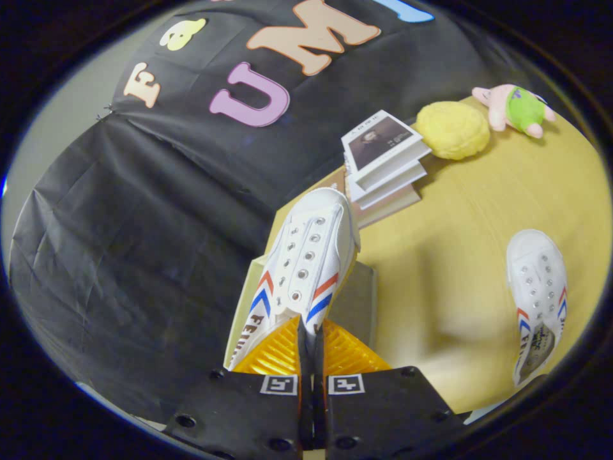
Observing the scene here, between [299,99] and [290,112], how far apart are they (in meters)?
0.075

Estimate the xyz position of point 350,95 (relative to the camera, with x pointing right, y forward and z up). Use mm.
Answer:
(149, 575, 541)

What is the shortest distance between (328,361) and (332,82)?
2.655ft

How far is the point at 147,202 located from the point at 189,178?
0.272 metres

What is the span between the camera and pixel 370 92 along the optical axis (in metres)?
0.545

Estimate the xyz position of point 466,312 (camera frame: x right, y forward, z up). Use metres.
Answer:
(0.214, 0.198, -0.124)

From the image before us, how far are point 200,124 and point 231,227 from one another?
635 mm

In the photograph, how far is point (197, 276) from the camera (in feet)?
2.848

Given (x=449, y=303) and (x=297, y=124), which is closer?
(x=449, y=303)

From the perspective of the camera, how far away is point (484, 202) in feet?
0.816

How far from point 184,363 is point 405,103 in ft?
4.818

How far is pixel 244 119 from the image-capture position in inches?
29.38

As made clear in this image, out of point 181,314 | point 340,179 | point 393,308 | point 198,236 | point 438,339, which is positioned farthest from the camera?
point 198,236

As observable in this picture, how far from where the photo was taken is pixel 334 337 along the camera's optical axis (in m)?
0.109

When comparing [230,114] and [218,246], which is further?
[218,246]

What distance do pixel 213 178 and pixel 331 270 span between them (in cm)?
110.7

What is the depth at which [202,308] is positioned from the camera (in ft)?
2.679

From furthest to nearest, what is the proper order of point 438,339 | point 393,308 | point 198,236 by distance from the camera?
point 198,236 → point 393,308 → point 438,339

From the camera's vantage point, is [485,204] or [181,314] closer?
[485,204]

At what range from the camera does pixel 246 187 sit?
3.570 ft

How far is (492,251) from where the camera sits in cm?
20.8

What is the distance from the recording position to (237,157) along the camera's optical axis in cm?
92.9

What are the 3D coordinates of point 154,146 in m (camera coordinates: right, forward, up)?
(-0.870, 0.865, 0.556)
